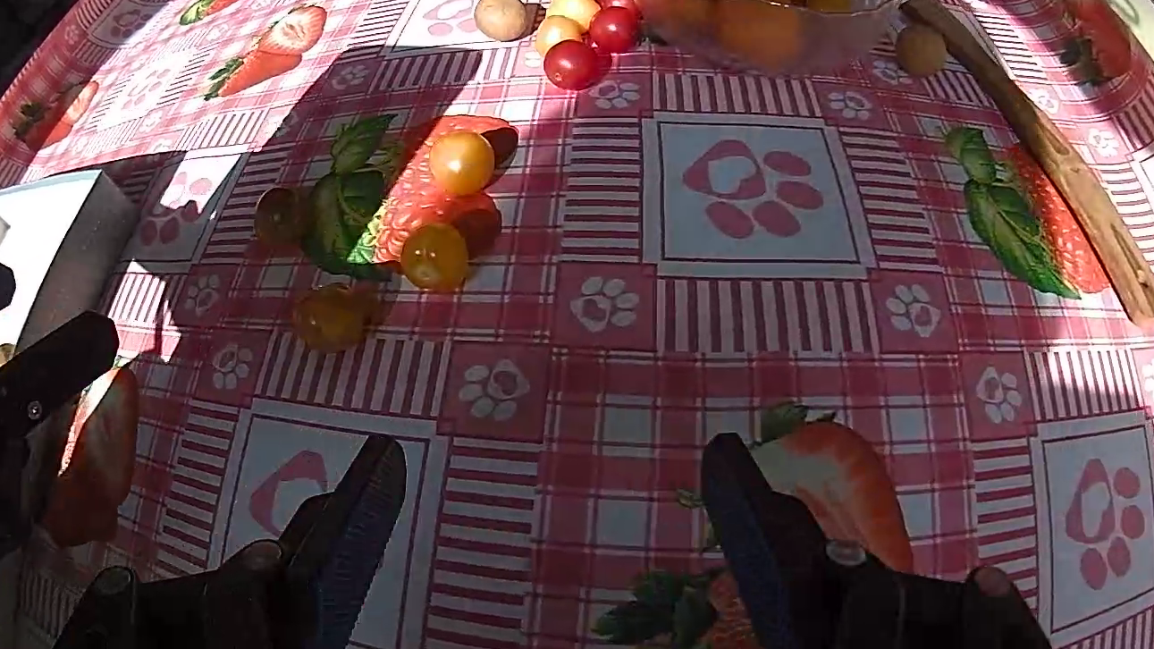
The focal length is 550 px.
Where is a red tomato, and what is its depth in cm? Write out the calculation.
Pixel: (572, 63)
Endpoints: (543, 65), (602, 65)
Size in the image = 602 − 543 = 59 px
True size ≈ 2.2 cm
Distance = focal length × true size / size in the image = 550 × 2.2 / 59 = 20.5 cm
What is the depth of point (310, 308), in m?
0.152
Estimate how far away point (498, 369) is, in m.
0.155
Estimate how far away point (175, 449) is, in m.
0.156
